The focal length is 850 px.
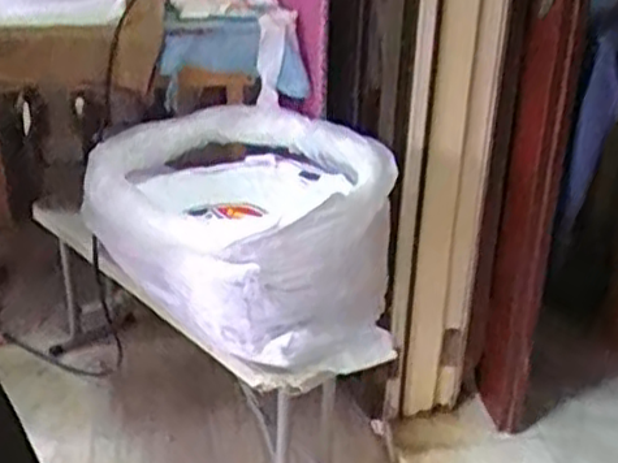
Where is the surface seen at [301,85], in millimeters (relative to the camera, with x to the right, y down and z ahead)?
(-14, -266, 1546)

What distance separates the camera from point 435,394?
1.688 metres

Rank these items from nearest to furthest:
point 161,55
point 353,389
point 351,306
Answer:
point 351,306, point 161,55, point 353,389

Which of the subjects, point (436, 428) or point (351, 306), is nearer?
point (351, 306)

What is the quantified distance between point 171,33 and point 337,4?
32.0 centimetres

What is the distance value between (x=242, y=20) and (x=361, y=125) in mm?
308

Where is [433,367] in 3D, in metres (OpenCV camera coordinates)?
(0.247, 0.268, 1.678)

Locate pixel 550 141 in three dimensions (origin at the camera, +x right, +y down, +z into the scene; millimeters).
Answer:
(396, -148, 1391)

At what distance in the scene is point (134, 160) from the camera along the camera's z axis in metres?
1.554

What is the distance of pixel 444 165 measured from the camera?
1473mm

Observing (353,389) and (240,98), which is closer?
(240,98)

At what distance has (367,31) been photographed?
4.701 feet

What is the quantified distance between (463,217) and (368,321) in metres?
0.299

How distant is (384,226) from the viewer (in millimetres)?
1380

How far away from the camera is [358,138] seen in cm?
140.4

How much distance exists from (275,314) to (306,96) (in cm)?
46.3

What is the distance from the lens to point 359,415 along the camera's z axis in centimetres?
176.5

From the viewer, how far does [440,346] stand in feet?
5.498

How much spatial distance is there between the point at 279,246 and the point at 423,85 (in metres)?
0.360

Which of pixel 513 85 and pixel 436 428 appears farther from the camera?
pixel 436 428

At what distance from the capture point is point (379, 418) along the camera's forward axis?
173.6 centimetres

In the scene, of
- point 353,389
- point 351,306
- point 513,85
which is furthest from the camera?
point 353,389

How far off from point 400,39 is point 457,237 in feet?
1.266
